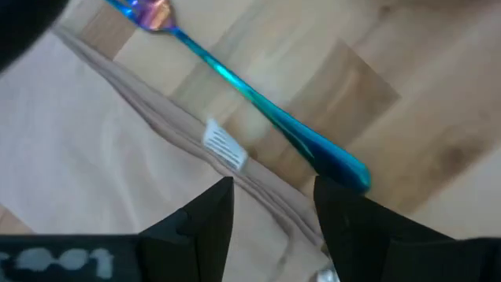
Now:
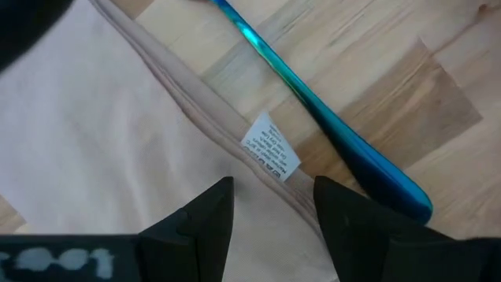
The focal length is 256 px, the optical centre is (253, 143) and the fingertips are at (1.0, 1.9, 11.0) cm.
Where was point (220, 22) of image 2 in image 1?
[179, 49]
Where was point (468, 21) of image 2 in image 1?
[373, 21]
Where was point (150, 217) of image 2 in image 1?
[138, 216]
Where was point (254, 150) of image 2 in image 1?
[211, 147]
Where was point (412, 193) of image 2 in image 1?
[355, 167]
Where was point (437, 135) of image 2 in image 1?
[368, 114]
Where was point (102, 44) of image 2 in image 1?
[83, 82]
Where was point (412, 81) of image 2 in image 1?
[340, 73]
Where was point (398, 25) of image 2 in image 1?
[321, 30]
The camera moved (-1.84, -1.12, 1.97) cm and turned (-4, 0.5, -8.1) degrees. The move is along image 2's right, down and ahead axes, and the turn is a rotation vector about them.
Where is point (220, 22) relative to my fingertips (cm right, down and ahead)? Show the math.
Match in image 1: (179, 49)
Lens distortion: small
Corrected for the turn = (179, 49) rotated by (4, -0.5, 8.1) degrees = (190, 18)
Disparity in x = 190 - 220 = -30 px
Pixels from centre = 190 - 253 = -63 px
Depth = (focal length * move right - pixels from centre * move ahead) / disparity = (256 * (-1.84) - (-63) * 1.97) / (-30) = (-471.04 - (-124.11)) / (-30) = -346.93 / (-30) = 11.6 cm
Right of the camera = (x - centre x) * depth / focal length = (220 - 253) * 11.6 / 256 = -1.5 cm
Down from the camera = (y - centre y) * depth / focal length = (22 - 143) * 11.6 / 256 = -5.5 cm
From the fingertips = (right, down, depth) - fingertips = (-1.5, -5.5, 11.6) - (1.0, 1.9, 11.0) = (-2.5, -7.4, 0.6) cm
Between the fingers? no
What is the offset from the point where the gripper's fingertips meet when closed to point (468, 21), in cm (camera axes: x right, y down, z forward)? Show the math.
Match in image 1: (373, 21)
Lens distortion: small
Corrected for the turn = (373, 21) rotated by (4, -0.5, 8.1) degrees = (392, 18)
Disparity in x = 392 - 468 = -76 px
Pixels from centre = 392 - 253 = 139 px
Depth = (focal length * move right - pixels from centre * move ahead) / disparity = (256 * (-1.84) - 139 * 1.97) / (-76) = (-471.04 - 273.83) / (-76) = -744.87 / (-76) = 9.8 cm
Right of the camera: about 8.4 cm
Down from the camera: about -4.7 cm
From the fingertips = (right, down, depth) - fingertips = (8.4, -4.7, 9.8) - (1.0, 1.9, 11.0) = (7.4, -6.6, -1.2) cm
Between the fingers? no
